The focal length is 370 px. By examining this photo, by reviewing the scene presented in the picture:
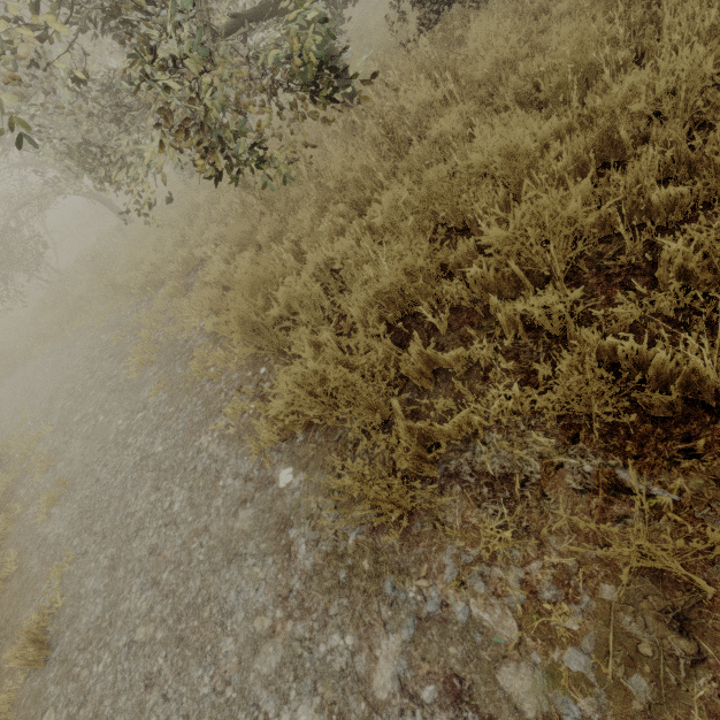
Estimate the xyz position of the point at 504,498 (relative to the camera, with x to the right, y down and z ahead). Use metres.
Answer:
(0.77, 0.74, 1.97)

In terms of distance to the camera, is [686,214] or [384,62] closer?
[686,214]

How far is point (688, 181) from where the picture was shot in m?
2.34

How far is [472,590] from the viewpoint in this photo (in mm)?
1808

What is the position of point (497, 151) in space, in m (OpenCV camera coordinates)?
(1.09, -1.65, 2.91)

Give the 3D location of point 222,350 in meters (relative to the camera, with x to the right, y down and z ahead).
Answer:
(-1.69, -0.12, 4.52)

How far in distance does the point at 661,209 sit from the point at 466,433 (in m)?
1.88

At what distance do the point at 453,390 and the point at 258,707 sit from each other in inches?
84.6

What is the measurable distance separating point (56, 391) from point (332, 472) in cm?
825

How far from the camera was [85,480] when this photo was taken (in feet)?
15.6

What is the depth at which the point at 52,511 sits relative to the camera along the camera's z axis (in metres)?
4.75

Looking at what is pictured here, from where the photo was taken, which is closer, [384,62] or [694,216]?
[694,216]

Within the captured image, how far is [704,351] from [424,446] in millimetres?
1447

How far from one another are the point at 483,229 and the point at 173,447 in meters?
3.83

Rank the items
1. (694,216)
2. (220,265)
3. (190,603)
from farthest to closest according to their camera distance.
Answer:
(220,265) → (190,603) → (694,216)

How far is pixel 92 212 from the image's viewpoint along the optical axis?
2206cm

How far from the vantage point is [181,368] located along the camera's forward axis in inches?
204

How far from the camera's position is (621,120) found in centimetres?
280

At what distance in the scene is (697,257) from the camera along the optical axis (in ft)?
6.43

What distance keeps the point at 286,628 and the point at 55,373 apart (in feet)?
32.1

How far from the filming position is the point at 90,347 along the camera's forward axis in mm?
8594

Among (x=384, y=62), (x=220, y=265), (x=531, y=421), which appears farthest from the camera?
(x=384, y=62)

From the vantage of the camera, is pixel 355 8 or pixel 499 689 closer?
pixel 499 689
